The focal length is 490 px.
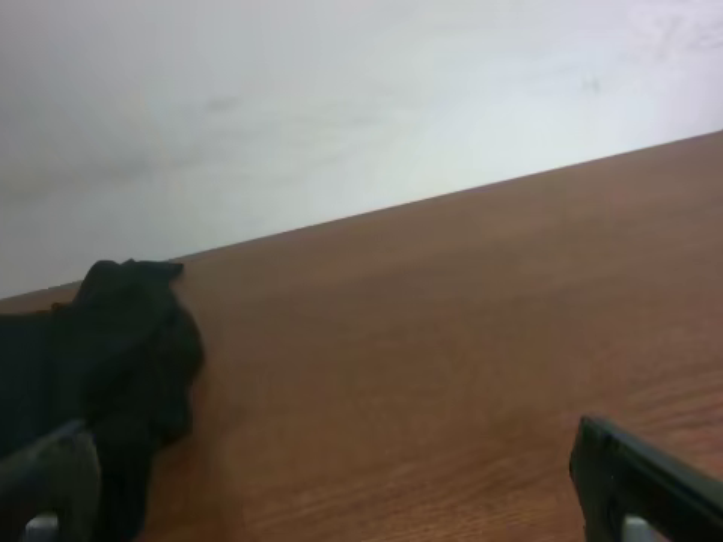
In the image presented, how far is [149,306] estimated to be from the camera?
1.409 feet

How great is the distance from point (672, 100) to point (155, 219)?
26.59 inches

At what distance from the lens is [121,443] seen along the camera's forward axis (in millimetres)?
284

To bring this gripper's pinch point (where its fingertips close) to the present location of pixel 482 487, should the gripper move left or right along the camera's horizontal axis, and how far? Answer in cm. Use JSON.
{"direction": "right", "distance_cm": 7.3}

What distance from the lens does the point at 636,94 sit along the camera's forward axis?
631 millimetres

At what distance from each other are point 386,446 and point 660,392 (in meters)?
0.177

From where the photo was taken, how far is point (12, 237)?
1.862 ft

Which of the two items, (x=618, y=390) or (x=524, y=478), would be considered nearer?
(x=524, y=478)

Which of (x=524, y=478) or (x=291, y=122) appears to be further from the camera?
(x=291, y=122)

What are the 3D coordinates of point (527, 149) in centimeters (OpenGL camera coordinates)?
(21.4, 15.6, -64.0)

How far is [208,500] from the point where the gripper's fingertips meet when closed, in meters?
0.243

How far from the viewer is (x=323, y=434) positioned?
326mm

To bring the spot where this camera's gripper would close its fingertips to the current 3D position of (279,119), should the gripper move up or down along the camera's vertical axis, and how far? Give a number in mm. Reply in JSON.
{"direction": "up", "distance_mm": 210}

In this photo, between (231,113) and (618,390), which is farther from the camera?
(231,113)

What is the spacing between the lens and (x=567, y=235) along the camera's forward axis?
50.2 cm

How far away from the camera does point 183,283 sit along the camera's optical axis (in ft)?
1.800

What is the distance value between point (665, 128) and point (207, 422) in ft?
2.200

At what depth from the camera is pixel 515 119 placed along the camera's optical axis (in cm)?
61.8

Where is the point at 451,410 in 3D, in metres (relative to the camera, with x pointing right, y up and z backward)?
(0.059, -0.093, -0.329)

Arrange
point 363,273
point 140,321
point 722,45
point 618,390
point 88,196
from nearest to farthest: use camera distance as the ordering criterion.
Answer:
1. point 618,390
2. point 140,321
3. point 363,273
4. point 88,196
5. point 722,45

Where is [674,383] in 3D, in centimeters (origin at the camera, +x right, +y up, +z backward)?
(20.0, -7.2, -32.0)

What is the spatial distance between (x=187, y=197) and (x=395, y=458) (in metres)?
0.421

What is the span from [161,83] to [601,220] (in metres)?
0.493

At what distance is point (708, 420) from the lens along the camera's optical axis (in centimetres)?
29.2

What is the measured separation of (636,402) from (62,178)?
601 mm

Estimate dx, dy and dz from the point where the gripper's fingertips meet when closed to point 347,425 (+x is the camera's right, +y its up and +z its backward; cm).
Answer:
(-0.5, -7.1, -23.6)

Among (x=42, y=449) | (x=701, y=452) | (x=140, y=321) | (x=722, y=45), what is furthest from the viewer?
(x=722, y=45)
